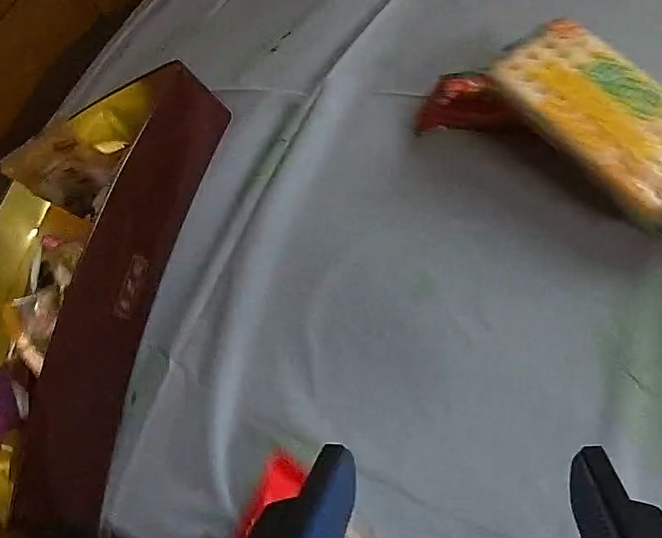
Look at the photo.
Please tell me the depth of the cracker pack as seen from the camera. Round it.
6 inches
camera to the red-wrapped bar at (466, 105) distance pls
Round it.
8 inches
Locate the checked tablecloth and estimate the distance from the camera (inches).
not in this picture
